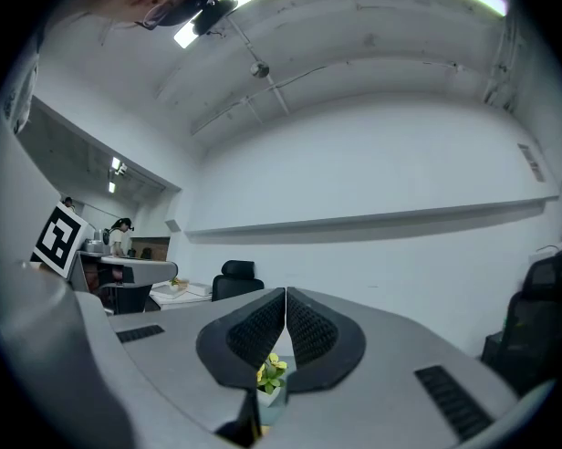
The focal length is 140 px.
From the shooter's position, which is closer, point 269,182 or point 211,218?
point 269,182

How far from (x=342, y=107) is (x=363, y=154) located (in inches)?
34.46

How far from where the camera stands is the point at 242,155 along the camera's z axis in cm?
177.6

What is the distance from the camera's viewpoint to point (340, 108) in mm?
1289

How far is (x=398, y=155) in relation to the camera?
870 mm

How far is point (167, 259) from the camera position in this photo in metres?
1.85

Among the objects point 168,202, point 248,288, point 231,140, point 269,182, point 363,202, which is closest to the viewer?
point 363,202

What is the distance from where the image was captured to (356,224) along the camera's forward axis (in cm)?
104.4

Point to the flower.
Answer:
[271,374]

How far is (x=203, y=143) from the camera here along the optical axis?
2261mm

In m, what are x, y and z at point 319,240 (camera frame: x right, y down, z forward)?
(0.331, 0.138, 1.143)

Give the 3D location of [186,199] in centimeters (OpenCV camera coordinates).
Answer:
(-154.3, -40.0, 197.5)

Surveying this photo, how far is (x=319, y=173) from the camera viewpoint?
115.1cm

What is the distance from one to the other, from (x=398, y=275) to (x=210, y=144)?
131.49 inches

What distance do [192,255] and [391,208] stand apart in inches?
95.39

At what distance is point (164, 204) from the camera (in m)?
2.83

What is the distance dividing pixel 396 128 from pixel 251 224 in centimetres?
174.8
